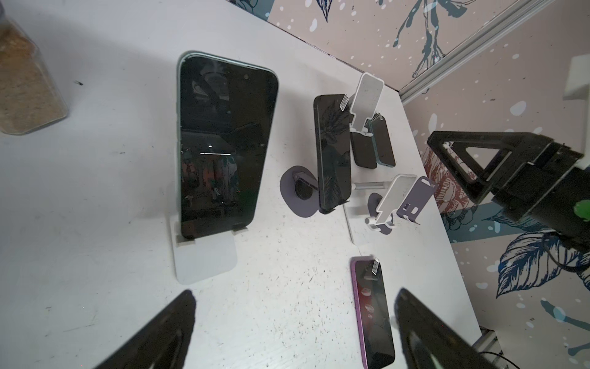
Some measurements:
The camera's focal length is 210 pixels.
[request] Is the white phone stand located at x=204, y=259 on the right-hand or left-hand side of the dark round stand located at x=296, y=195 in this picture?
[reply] left
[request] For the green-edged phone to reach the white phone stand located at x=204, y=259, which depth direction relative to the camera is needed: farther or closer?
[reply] farther
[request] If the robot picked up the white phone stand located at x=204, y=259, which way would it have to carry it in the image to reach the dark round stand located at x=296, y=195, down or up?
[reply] up
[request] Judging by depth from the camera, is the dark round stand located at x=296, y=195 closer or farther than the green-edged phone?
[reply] farther
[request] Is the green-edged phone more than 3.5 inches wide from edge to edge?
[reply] no
